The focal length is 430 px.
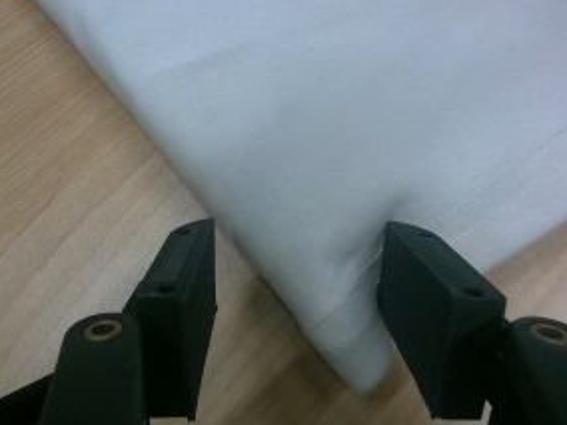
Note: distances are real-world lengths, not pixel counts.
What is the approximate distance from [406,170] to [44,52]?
13.5 cm

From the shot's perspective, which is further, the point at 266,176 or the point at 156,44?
the point at 156,44

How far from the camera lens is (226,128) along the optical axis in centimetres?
11.0

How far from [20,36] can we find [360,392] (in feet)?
0.55

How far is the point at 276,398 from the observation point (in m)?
0.11

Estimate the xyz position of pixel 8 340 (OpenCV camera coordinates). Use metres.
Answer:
(-0.079, 0.037, 0.119)

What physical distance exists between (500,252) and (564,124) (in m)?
0.03

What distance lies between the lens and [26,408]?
58mm

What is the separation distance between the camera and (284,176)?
10.2 cm

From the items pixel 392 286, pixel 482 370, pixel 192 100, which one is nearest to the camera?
pixel 482 370

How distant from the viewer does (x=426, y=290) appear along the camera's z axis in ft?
0.25

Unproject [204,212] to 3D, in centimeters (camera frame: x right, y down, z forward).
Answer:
(-2.3, 0.0, 12.6)

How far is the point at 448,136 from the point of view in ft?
0.34

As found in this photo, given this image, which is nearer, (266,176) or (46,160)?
(266,176)

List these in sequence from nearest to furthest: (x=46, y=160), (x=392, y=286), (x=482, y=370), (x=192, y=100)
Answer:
(x=482, y=370)
(x=392, y=286)
(x=192, y=100)
(x=46, y=160)

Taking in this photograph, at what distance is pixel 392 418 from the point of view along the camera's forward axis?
4.23 inches

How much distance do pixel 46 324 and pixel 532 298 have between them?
133 millimetres

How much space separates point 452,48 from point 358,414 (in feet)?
0.32

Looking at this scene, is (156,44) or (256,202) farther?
(156,44)

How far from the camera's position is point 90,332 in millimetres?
64

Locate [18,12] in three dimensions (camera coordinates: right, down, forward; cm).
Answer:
(-10.2, -7.7, 16.0)

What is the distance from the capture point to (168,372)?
70mm
